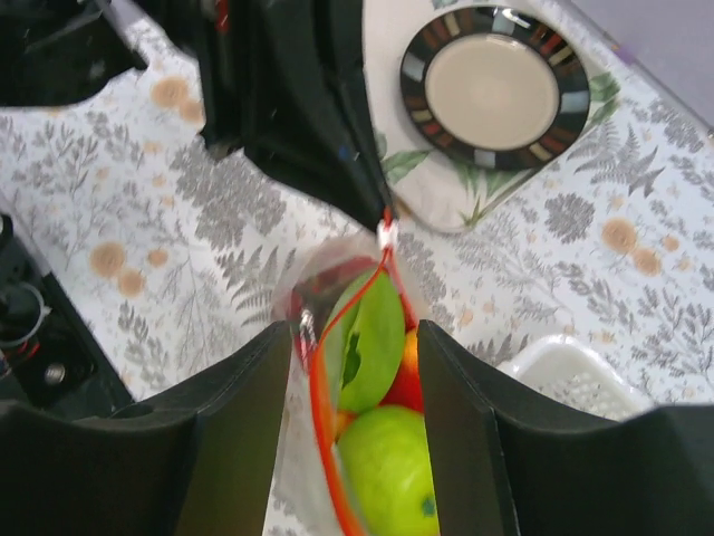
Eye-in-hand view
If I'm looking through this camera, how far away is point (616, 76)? 550 millimeters, roughly.
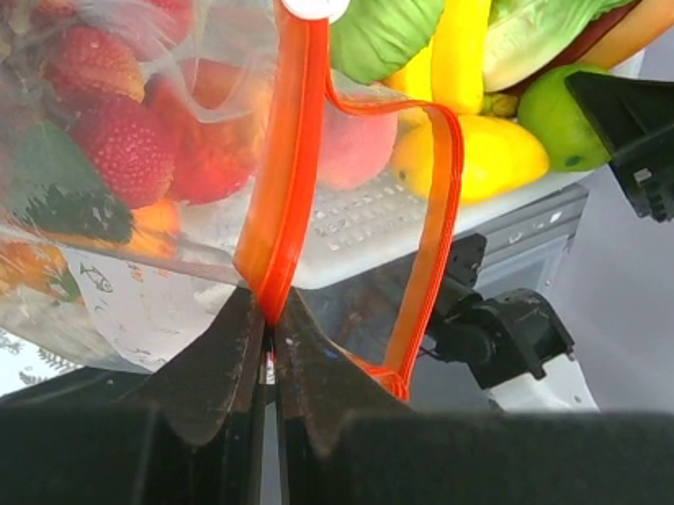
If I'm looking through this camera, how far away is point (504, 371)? 557 millimeters, roughly.
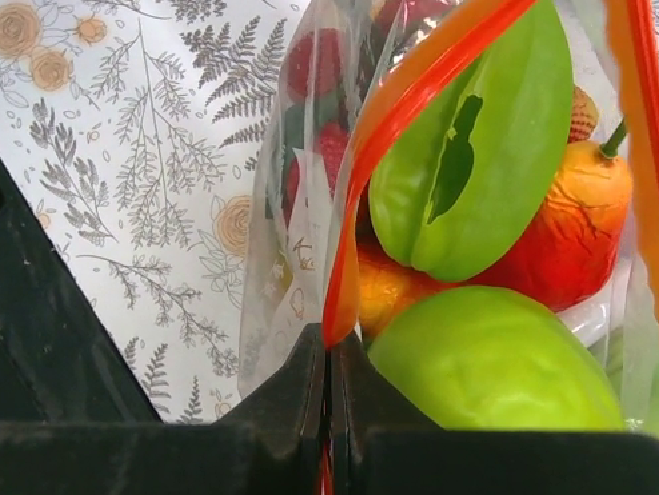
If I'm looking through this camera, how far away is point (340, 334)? 126 millimeters, roughly.
